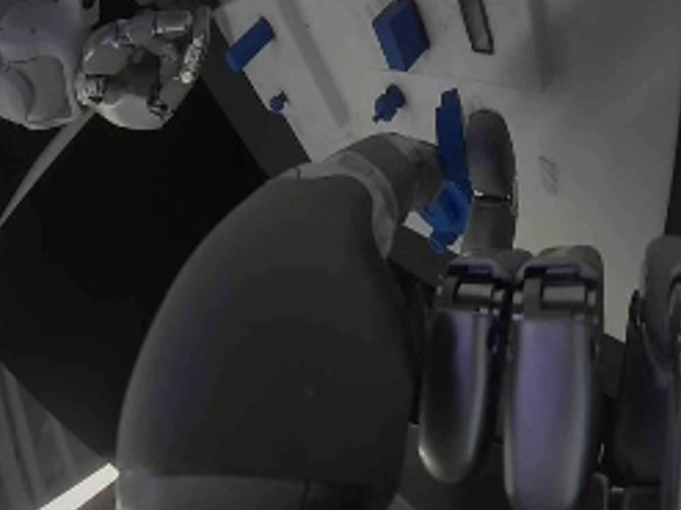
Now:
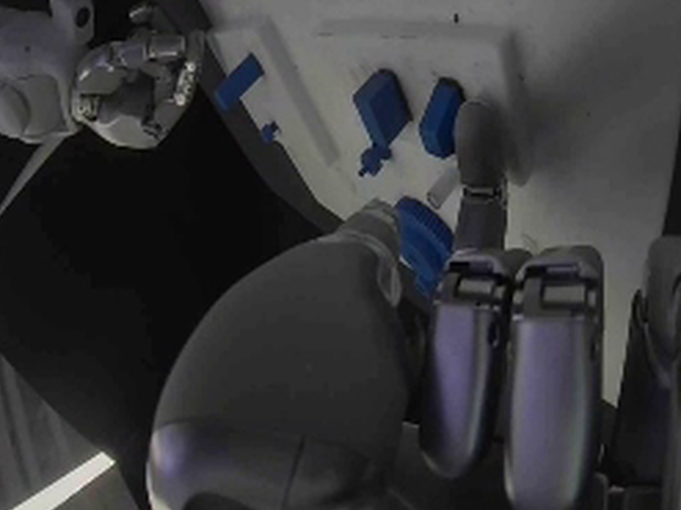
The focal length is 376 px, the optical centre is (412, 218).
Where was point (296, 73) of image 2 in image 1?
[307, 31]
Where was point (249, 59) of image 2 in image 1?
[259, 22]
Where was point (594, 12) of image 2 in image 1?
out of view
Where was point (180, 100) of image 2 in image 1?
[186, 78]
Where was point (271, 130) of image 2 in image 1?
[279, 102]
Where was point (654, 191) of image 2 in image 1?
[670, 73]
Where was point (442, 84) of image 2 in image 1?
out of view
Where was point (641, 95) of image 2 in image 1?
out of view
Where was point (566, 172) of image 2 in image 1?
[583, 72]
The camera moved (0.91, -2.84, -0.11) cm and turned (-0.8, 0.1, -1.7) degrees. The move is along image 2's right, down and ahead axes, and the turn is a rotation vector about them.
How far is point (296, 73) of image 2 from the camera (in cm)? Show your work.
Match in image 1: (307, 31)
Lens distortion: too large to triangulate
Estimated depth ≈ 23.2 cm
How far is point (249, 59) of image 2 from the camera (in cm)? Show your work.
Match in image 1: (259, 22)
Lens distortion: too large to triangulate
Estimated depth ≈ 23.3 cm
